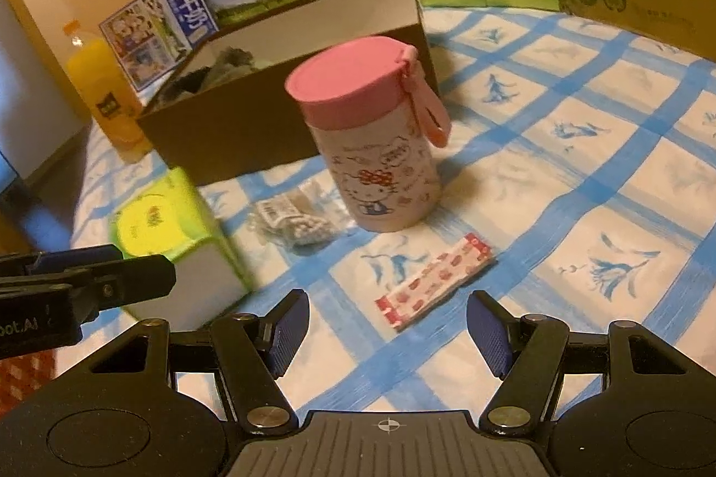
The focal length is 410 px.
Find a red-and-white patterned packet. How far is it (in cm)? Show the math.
Position in the image: (409, 301)
Endpoints: (385, 317), (487, 244)
Span in the image = sqrt((487 - 385)**2 + (317 - 244)**2) = 125 px
Actual span ~ 9.0 cm
Distance = focal length * actual span / span in the image = 410 * 9.0 / 125 = 29.5 cm
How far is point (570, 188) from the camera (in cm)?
31.6
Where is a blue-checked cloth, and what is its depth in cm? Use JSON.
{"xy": [631, 178], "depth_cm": 30.2}
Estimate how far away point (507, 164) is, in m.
0.357
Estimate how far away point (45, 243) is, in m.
1.662
